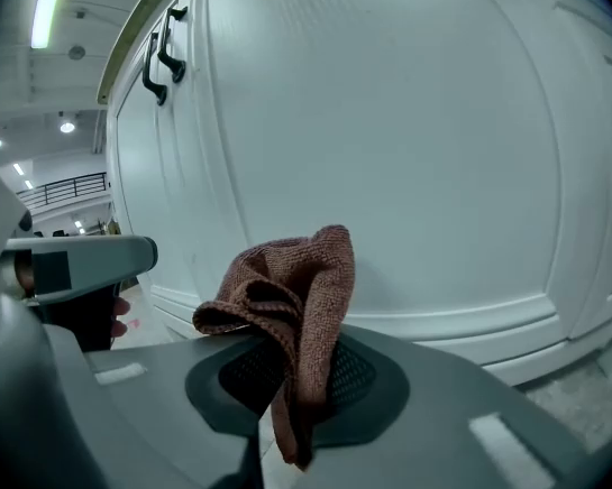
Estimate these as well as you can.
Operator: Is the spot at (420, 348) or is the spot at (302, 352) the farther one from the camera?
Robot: spot at (302, 352)
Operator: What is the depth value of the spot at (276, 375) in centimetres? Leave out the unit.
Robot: 9.1
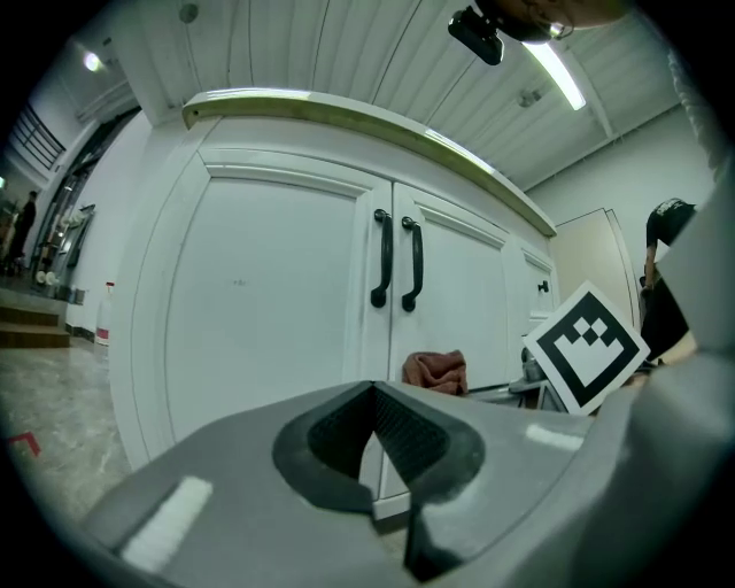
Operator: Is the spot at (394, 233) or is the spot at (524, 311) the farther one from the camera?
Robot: spot at (524, 311)
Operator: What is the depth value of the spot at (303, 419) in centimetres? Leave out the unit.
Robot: 6.1
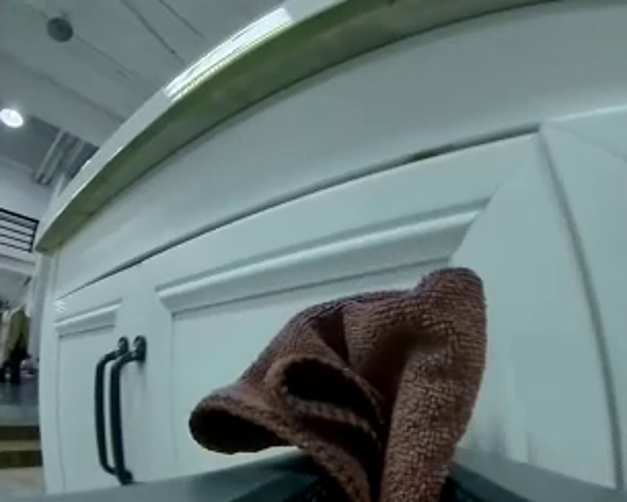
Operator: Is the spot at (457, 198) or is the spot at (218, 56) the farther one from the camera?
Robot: spot at (218, 56)
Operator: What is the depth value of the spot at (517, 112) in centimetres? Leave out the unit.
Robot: 11.7
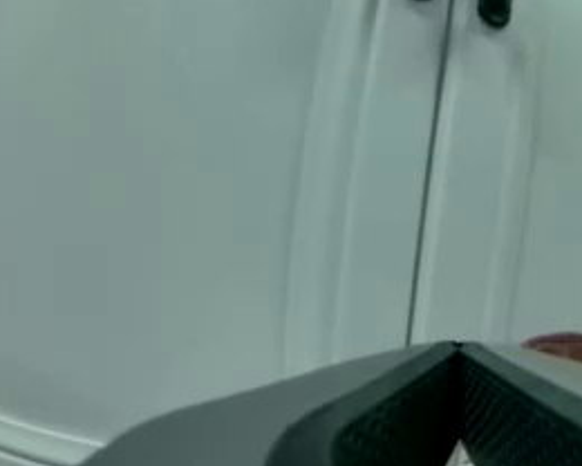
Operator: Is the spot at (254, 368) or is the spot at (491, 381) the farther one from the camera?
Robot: spot at (254, 368)
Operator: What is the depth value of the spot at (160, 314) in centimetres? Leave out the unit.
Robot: 14.2
